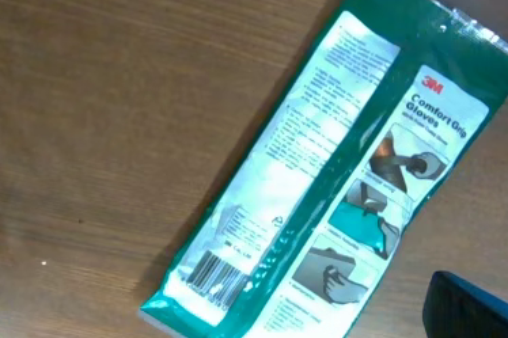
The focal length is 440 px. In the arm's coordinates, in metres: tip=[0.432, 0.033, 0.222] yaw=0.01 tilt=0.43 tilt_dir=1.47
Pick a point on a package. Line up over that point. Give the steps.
Package: at (404, 82)
Going straight down, the gripper lands at: (193, 178)
Offset right in the picture ~ 0.153 m
Offset up in the picture ~ 0.071 m
Picture right, in the arm's axes = (cos(yaw), sin(yaw)) = (cos(0.01), sin(0.01)) = (1.000, 0.010)
Picture up, in the arm's axes = (-sin(yaw), cos(yaw)) = (-0.010, 1.000)
Move = offset right * picture right + offset up * picture up = 0.153 * (1.000, 0.010) + 0.071 * (-0.010, 1.000) = (0.152, 0.073) m
Goal = tip + move = (0.432, 0.033) + (0.152, 0.073) = (0.584, 0.106) m
Distance to move = sqrt(0.152**2 + 0.073**2) = 0.169 m
Lined up to begin with (within 0.02 m)? 0.169 >= 0.02, so no
